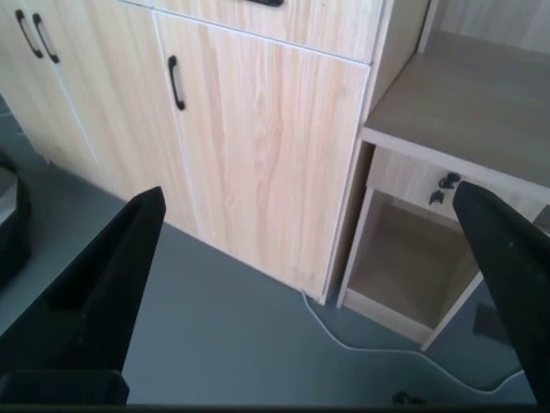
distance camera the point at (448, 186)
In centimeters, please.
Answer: 64.2 centimeters.
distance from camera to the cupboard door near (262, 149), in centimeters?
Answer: 79.1 centimeters.
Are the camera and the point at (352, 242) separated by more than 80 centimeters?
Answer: Yes.
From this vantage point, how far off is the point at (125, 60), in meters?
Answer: 0.818 meters.
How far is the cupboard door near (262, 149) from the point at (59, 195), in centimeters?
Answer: 96.0 centimeters.
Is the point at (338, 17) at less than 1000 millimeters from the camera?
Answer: Yes.
